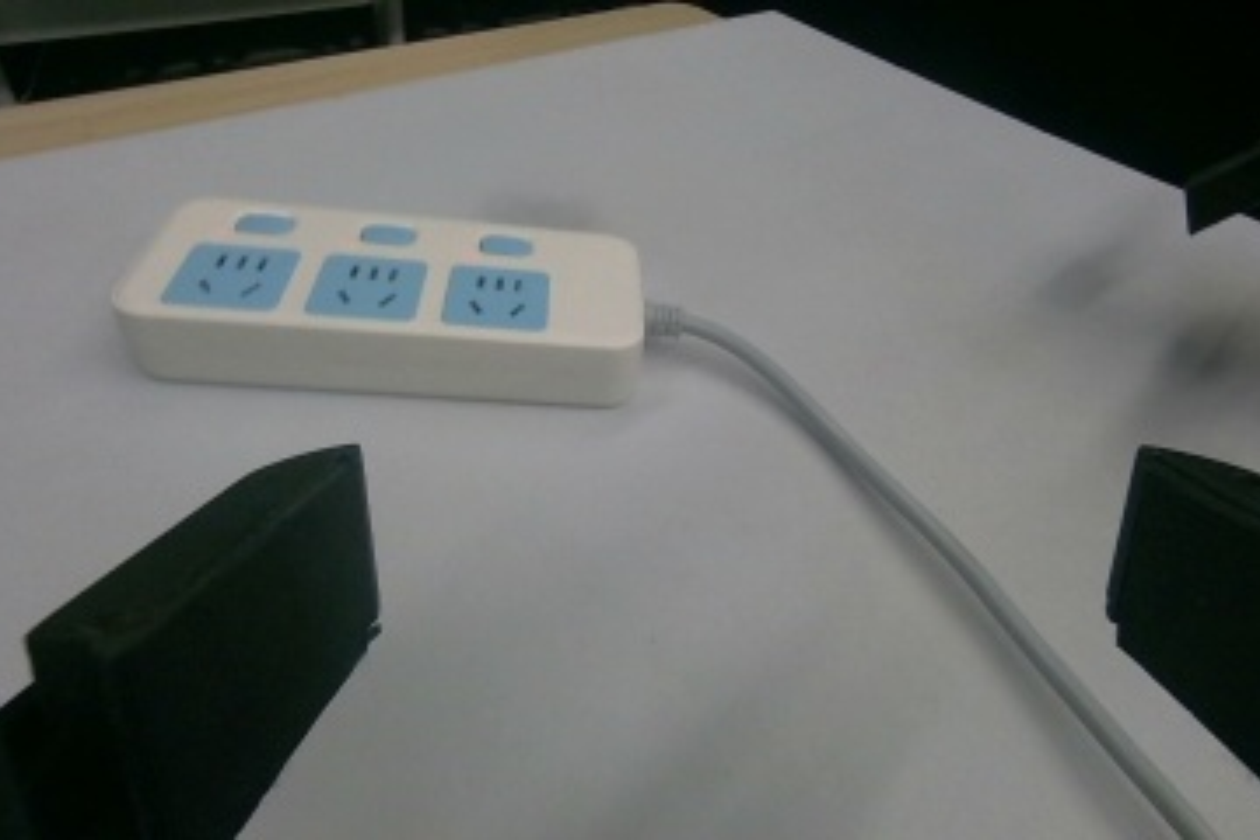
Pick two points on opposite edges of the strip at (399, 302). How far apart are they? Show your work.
True span ≈ 16.6 cm
Opposite edges: (121, 285), (641, 317)
Span in the image = √((641 − 121)² + (317 − 285)²) = 521 px
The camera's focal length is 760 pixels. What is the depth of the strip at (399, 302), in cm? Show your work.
Depth = focal length × true span ÷ span in the image = 760 × 16.6 ÷ 521 = 24.2 cm
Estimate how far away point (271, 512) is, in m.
0.072
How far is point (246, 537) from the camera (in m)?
0.067
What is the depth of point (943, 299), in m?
0.363
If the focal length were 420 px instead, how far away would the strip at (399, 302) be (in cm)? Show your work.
Depth = focal length × true span ÷ span in the image = 420 × 16.6 ÷ 521 = 13.4 cm
